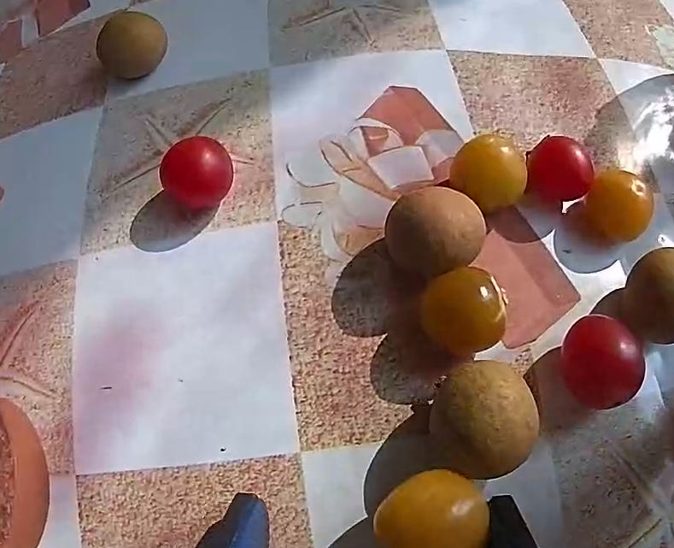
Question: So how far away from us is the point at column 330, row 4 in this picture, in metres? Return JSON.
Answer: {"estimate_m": 0.196}

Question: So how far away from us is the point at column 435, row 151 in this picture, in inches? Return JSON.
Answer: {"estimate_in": 6.3}

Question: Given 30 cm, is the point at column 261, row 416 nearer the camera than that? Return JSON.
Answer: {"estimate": true}

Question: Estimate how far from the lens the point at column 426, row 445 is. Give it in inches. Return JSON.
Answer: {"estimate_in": 4.9}

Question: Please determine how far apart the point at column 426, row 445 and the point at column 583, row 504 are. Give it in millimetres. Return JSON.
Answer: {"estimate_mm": 45}

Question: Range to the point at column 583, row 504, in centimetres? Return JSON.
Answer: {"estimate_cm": 11.5}

